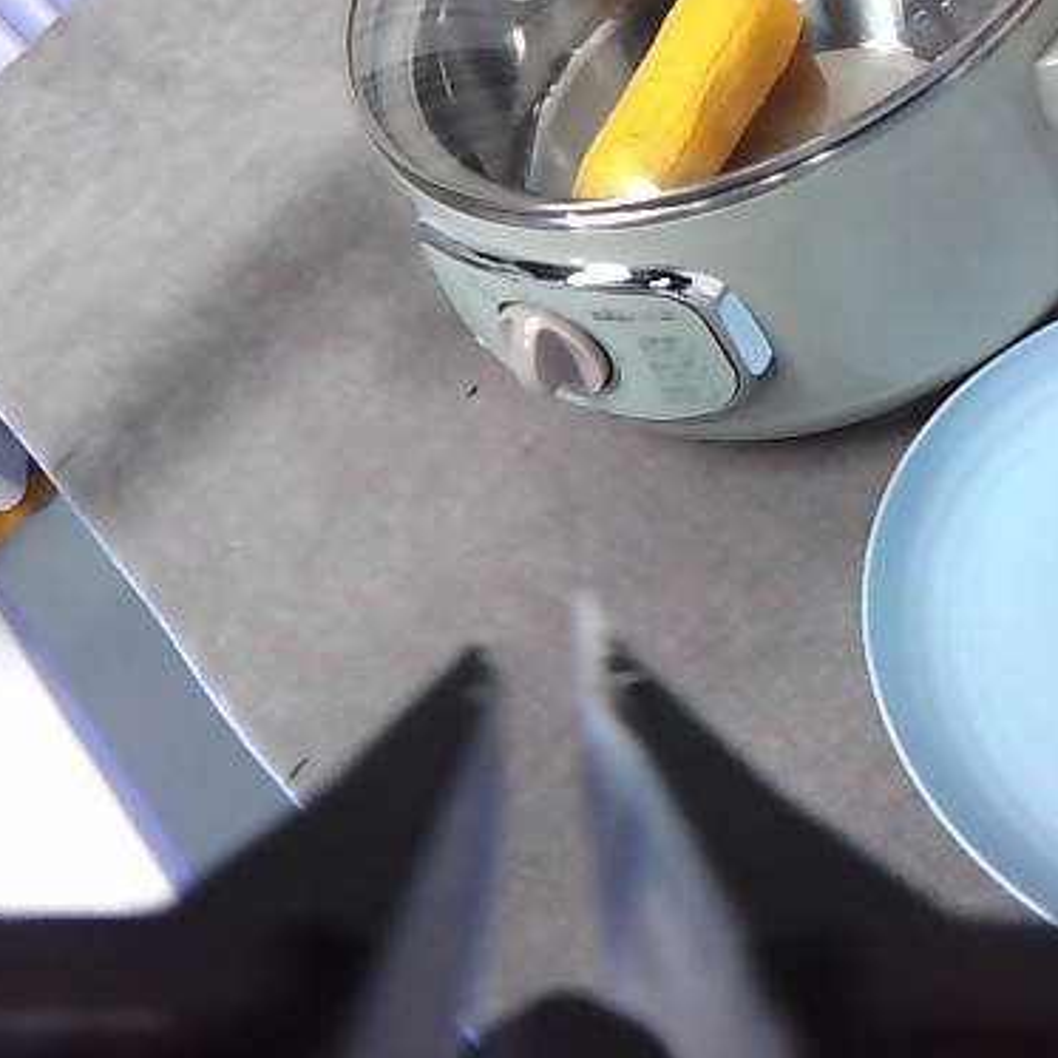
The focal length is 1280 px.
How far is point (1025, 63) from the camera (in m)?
0.320
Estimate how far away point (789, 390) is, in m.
0.382
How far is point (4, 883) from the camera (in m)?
0.484
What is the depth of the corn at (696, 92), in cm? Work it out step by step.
Actual span ≈ 4.2 cm
Edges: (641, 59), (748, 124)
Span in pixels = √((748 - 641)² + (124 - 59)²) = 125 px
Depth = focal length · actual span / span in pixels = 1280 · 4.2 / 125 = 43.0 cm
